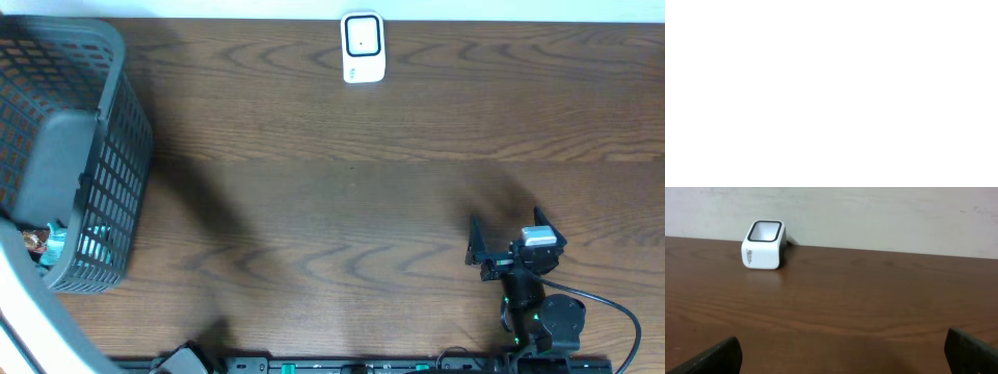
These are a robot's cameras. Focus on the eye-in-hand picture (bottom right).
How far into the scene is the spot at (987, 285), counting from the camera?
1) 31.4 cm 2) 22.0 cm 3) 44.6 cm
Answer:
3
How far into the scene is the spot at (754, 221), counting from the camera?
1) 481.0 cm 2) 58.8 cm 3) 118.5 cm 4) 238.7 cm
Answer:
2
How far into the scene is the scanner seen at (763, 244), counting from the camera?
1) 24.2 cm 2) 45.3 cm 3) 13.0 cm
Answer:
2
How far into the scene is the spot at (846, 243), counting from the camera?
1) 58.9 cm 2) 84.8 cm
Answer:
1
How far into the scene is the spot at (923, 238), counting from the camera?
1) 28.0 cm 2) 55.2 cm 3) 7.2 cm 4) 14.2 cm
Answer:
2
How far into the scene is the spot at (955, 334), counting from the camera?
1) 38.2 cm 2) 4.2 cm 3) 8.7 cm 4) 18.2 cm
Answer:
3
